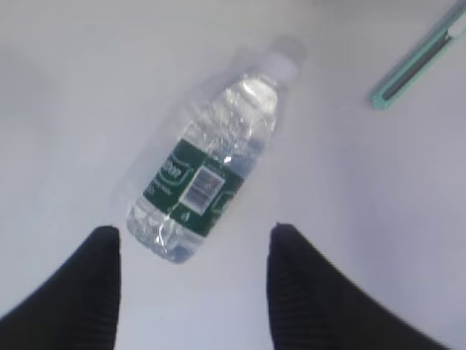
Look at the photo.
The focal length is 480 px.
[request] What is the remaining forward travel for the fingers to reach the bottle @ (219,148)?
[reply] 22.1 cm
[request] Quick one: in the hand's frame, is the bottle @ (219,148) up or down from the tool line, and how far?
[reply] down 6.4 cm
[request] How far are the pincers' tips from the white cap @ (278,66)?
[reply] 26.5 cm
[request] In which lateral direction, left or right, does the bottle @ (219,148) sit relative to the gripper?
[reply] right
